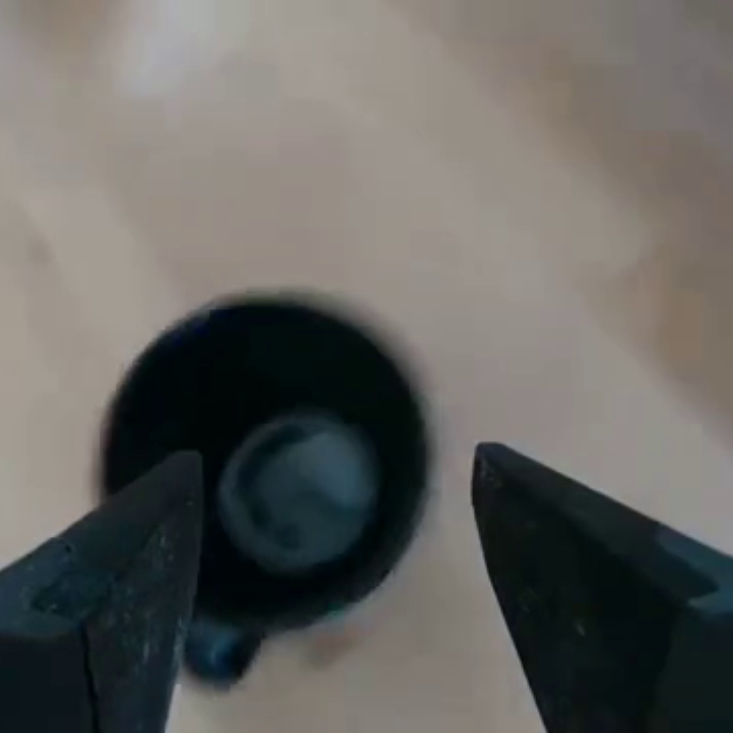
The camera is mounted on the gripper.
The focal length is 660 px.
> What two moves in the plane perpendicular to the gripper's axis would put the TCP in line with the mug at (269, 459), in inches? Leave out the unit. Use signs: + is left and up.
(0.5, -3.4)
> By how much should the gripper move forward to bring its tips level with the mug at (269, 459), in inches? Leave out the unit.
6.5
